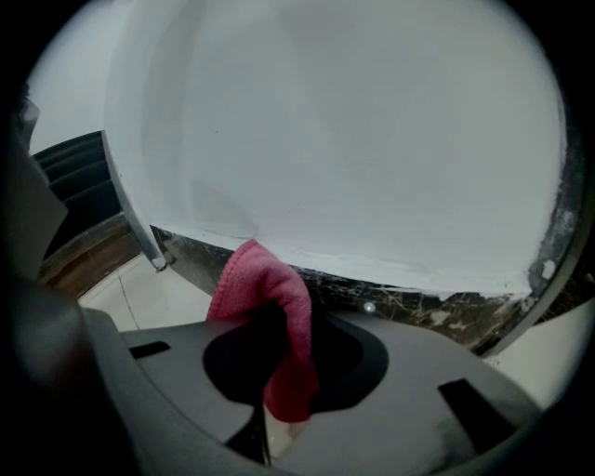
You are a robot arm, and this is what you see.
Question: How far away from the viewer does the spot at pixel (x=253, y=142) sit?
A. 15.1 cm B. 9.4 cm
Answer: B

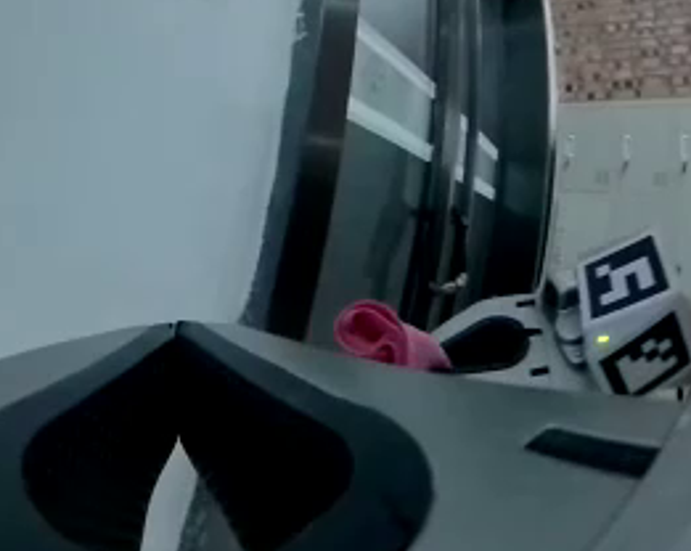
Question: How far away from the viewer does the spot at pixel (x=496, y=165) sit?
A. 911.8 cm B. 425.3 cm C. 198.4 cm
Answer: C

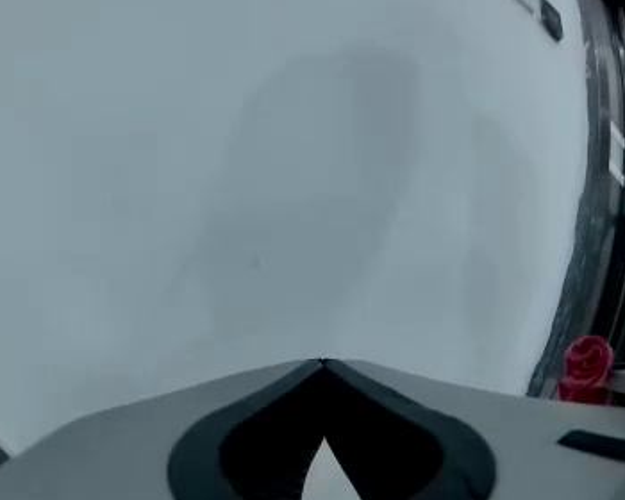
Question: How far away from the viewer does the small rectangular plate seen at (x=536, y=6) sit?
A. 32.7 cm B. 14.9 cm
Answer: A

